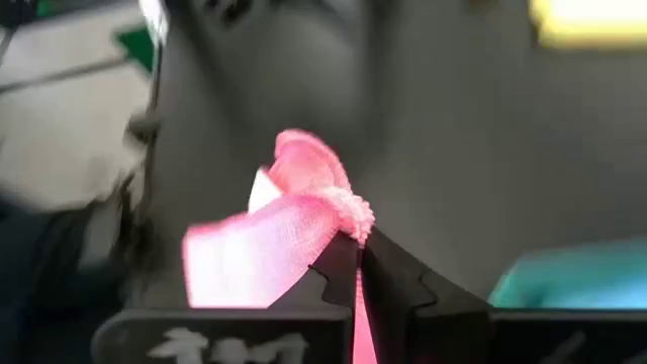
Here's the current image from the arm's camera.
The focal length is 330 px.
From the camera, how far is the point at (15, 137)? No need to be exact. About 1.54 meters.
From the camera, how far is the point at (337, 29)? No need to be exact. About 0.41 meters.
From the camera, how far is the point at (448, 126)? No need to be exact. About 0.33 meters.
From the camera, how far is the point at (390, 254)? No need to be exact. About 0.08 meters.
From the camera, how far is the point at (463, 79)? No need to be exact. About 0.35 meters.
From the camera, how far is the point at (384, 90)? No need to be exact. About 0.36 meters.
